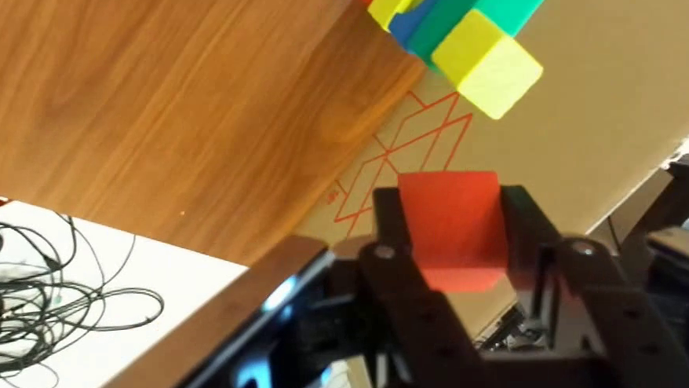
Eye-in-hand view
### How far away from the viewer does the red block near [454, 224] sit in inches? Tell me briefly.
Roughly 6.3 inches.

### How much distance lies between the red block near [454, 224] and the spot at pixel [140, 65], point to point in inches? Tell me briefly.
About 10.9 inches, straight-line.

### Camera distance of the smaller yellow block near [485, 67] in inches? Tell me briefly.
It's about 9.3 inches away.

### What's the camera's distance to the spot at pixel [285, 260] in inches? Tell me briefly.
Approximately 4.9 inches.

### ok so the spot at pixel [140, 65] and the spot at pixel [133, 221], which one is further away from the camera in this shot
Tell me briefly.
Farther: the spot at pixel [133, 221]

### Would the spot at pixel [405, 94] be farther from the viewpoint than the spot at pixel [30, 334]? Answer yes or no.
No

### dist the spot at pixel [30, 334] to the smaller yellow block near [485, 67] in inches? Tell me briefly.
Roughly 61.8 inches in a straight line.

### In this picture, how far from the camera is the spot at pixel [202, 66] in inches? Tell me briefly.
About 15.0 inches from the camera.

